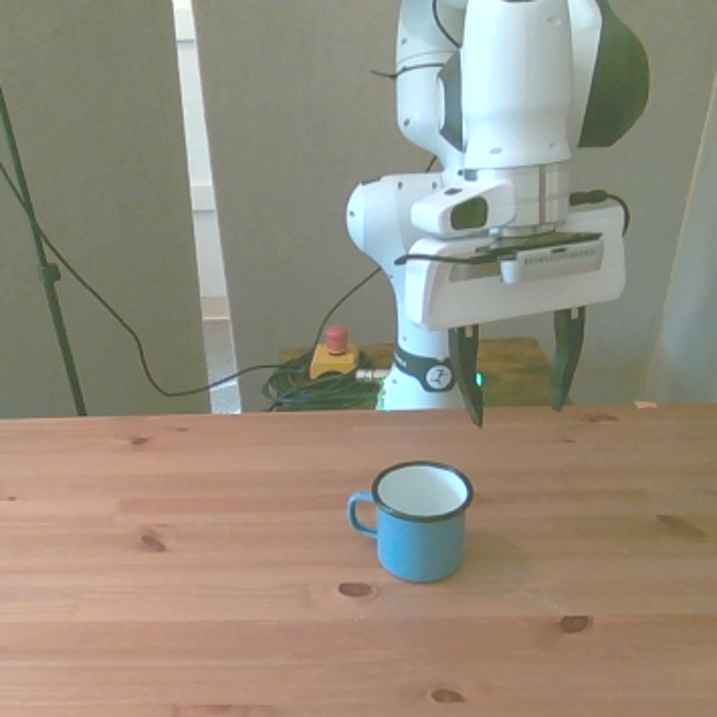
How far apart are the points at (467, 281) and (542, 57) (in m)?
0.170
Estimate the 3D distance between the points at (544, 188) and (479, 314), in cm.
11.0
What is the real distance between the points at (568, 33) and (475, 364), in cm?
26.0
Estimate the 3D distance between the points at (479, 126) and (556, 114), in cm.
5.7
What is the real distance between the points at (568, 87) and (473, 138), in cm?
7.7
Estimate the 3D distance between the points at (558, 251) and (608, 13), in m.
0.224
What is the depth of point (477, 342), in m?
0.684
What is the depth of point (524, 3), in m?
0.568
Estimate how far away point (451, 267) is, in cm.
64.8
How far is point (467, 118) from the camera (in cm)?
62.0
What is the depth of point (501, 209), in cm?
61.8
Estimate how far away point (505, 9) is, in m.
0.570
